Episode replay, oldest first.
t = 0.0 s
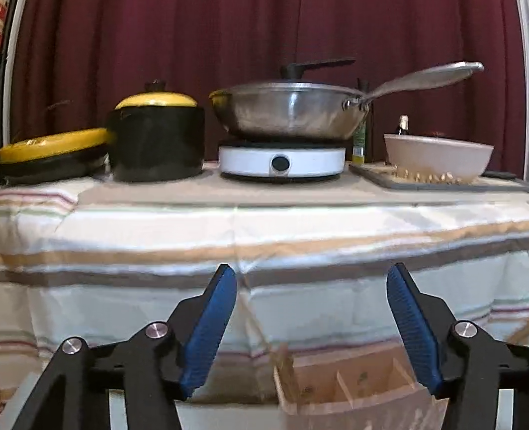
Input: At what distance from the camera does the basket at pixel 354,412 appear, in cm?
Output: 21.0 centimeters or so.
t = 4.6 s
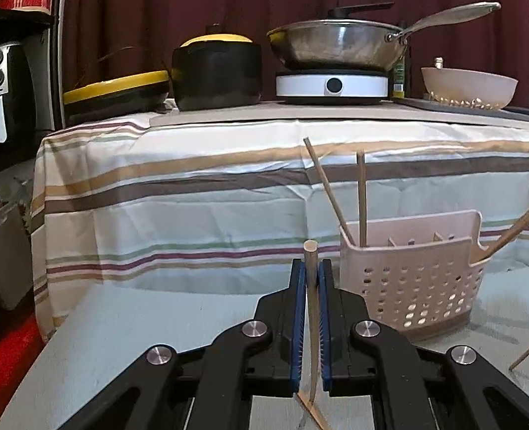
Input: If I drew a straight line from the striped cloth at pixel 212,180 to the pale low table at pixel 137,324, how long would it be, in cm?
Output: Around 25.8 centimeters, point to point.
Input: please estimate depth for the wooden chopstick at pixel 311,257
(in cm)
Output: Depth: 11.8 centimeters.
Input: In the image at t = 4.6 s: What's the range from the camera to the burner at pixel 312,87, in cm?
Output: The depth is 54.8 centimeters.
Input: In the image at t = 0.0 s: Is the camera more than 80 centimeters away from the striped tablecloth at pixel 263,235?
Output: no
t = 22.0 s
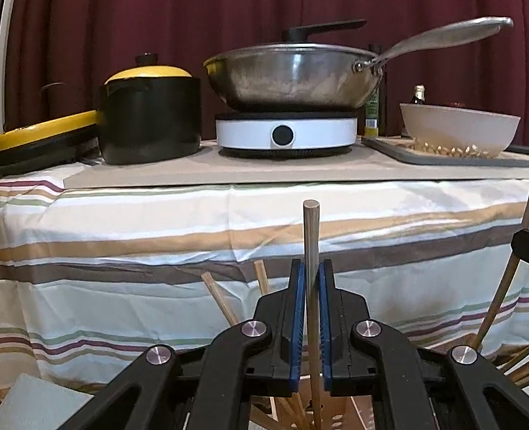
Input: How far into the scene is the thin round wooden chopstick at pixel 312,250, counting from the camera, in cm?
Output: I'd say 11.6 centimeters.
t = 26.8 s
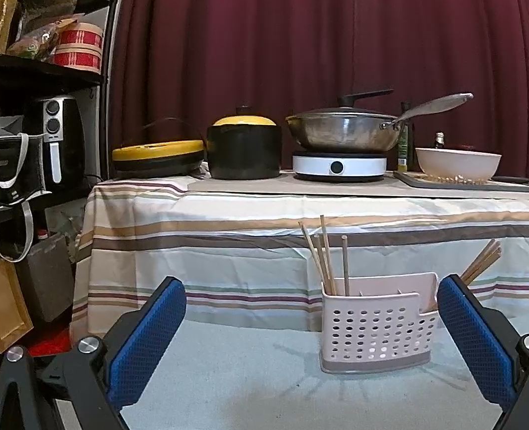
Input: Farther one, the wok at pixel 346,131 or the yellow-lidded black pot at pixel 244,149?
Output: I'd go with the yellow-lidded black pot.
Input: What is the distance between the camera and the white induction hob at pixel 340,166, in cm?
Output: Roughly 68.7 centimeters from the viewpoint.
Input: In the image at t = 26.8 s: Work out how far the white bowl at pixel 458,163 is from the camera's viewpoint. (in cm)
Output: Around 59.0 centimeters.
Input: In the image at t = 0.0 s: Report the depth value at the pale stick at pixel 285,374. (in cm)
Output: Around 25.6 centimeters.
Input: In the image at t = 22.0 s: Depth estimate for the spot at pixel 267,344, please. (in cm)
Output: Around 8.1 centimeters.
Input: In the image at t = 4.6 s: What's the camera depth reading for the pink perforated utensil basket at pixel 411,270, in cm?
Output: The pink perforated utensil basket at pixel 411,270 sits about 28.6 centimeters away.
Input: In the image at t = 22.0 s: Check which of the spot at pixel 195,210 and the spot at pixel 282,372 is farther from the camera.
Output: the spot at pixel 195,210
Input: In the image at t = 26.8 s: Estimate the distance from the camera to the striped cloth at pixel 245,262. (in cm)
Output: 66.0 centimeters from the camera.
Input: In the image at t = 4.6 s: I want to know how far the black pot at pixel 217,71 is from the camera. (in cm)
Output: I'd estimate 59.6 centimeters.
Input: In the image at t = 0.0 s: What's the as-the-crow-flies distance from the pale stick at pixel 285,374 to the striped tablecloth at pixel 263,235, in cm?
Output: Close to 20.4 centimeters.
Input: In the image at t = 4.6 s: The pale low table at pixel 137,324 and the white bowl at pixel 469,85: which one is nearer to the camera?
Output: Pretty sure it's the pale low table.
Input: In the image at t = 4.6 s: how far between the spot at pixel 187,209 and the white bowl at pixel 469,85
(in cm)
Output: My estimate is 58.6 centimeters.
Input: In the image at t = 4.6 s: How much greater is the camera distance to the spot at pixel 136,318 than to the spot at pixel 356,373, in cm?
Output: It's 34.4 centimeters farther away.
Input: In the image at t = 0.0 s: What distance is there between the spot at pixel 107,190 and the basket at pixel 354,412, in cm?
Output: It's about 51.3 centimeters.
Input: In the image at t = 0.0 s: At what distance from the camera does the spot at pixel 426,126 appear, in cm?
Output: Roughly 86.8 centimeters from the viewpoint.
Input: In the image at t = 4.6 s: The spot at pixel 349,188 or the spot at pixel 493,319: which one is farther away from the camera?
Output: The spot at pixel 349,188 is the farther one.
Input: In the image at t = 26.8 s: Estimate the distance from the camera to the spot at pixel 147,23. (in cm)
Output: It's about 104.2 centimeters away.
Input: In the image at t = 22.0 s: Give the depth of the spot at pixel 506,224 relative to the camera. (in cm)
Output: Depth: 32.5 centimeters.
